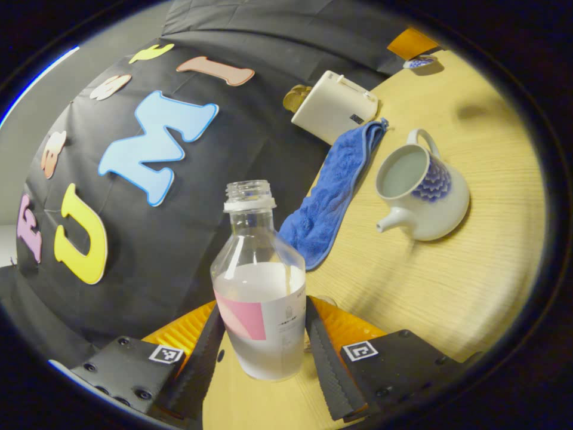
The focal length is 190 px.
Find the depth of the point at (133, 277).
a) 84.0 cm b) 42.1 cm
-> b) 42.1 cm
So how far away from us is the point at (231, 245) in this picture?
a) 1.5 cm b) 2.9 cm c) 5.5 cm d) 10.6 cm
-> d) 10.6 cm
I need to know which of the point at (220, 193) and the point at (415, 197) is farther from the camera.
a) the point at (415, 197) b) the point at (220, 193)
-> b) the point at (220, 193)
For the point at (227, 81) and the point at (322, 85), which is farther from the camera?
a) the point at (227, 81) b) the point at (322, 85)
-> a) the point at (227, 81)
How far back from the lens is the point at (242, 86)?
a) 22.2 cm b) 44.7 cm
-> b) 44.7 cm
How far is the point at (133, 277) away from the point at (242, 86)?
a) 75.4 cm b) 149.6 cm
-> a) 75.4 cm
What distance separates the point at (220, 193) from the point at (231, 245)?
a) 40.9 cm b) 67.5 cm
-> a) 40.9 cm
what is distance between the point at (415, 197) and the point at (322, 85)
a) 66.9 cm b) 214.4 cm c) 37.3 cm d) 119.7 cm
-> c) 37.3 cm
